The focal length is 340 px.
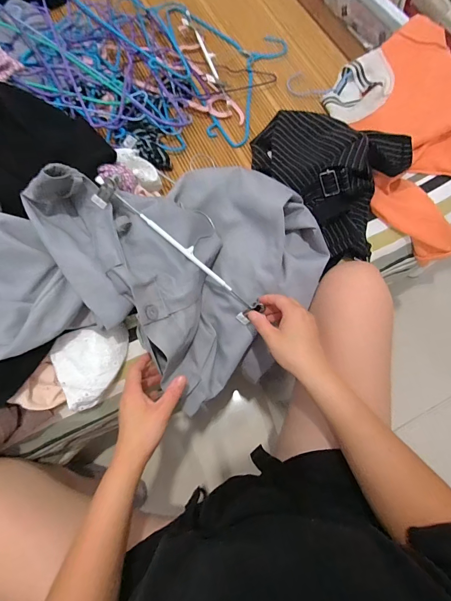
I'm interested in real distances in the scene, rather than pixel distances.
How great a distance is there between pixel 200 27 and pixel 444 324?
127.8 cm

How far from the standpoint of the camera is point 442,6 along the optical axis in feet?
2.981

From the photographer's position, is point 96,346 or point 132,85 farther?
point 132,85

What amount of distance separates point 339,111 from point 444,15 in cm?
56.6

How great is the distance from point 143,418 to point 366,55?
812 millimetres

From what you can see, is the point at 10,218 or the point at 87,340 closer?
the point at 10,218

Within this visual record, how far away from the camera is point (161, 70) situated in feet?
2.270

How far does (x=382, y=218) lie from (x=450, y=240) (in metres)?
0.129

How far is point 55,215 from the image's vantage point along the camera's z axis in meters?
0.475

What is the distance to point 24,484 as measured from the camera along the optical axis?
0.482 m

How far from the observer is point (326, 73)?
0.730 metres

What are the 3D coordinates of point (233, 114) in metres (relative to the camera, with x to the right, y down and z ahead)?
(0.017, -0.375, 0.693)

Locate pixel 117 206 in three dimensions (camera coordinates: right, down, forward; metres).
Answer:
(-0.148, -0.128, 0.470)

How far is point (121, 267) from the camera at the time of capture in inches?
17.15

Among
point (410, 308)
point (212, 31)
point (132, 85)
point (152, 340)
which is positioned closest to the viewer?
point (152, 340)

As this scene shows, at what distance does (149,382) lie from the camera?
52.3 cm

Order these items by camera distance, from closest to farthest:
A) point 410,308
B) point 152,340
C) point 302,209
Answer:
point 152,340
point 302,209
point 410,308

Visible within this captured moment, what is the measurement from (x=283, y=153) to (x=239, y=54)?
33.9 cm

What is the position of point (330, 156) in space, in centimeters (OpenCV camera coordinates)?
(16.7, -22.8, 54.5)

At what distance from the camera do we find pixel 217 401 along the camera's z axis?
92.6cm

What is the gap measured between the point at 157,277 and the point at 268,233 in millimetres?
175

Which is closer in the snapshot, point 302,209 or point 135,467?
point 135,467

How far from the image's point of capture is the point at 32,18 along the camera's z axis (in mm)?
699
